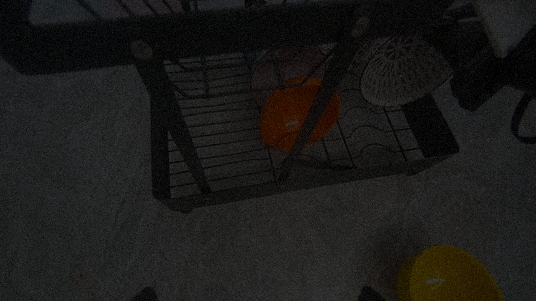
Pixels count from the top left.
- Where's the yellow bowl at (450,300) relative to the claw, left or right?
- right
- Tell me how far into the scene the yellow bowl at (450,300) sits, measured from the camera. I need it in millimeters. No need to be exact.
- approx. 271 mm
